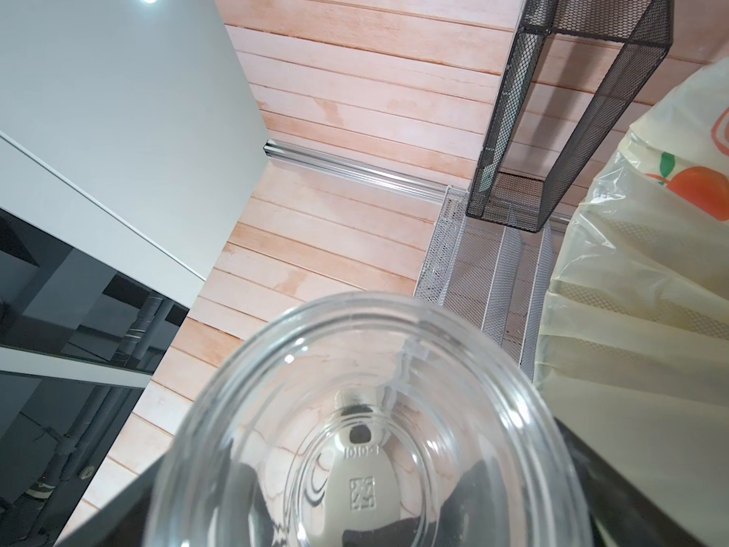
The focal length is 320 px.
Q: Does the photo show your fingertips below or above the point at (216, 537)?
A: In the photo, the fingertips are above the point at (216, 537).
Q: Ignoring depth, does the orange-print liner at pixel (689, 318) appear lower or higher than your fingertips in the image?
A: In the image, the orange-print liner at pixel (689, 318) appears higher than the fingertips.
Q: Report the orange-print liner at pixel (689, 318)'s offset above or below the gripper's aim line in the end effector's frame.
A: Shift 8.5 centimeters down.
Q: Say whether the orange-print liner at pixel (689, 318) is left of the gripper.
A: no
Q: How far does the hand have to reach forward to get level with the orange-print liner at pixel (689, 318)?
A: 16.7 centimeters or so.
